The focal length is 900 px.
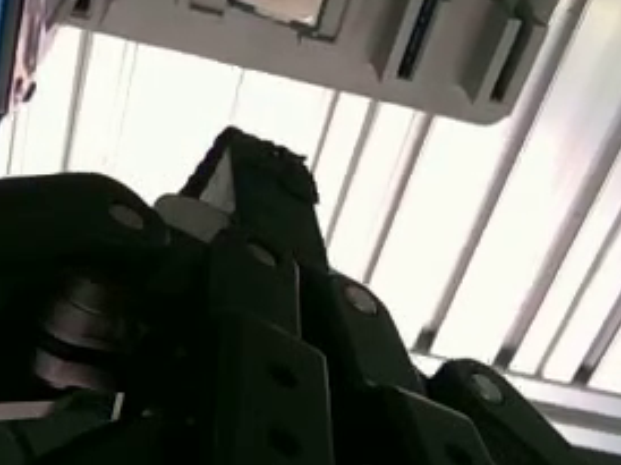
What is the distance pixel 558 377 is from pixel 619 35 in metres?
0.17

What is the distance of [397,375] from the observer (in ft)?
0.38

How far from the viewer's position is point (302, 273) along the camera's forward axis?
13.3 centimetres

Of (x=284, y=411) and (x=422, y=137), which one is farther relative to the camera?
(x=422, y=137)

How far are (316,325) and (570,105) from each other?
11.10 inches

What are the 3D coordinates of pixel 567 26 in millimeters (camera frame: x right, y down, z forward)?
(98, -80, 363)

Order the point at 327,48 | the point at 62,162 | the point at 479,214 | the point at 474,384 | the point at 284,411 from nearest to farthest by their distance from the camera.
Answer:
the point at 284,411 → the point at 474,384 → the point at 327,48 → the point at 62,162 → the point at 479,214

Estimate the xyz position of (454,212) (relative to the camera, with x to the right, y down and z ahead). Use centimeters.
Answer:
(6.1, -0.9, 40.2)

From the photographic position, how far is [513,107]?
347mm

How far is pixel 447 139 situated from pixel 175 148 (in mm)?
113

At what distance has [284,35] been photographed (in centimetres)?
34.5

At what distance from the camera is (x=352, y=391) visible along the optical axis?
111 mm

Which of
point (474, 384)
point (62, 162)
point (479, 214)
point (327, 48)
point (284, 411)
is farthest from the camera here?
point (479, 214)

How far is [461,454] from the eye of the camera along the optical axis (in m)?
0.10

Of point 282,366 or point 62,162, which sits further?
point 62,162

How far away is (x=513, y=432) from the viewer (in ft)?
0.38

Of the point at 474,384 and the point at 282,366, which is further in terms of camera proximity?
the point at 474,384

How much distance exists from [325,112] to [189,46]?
2.50 inches

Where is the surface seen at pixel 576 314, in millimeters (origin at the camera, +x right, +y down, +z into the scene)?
(122, 38, 434)

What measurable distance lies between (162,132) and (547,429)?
0.28 meters

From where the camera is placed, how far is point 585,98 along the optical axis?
0.38m

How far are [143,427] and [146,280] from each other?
2.7cm

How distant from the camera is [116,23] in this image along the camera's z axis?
33.9 centimetres
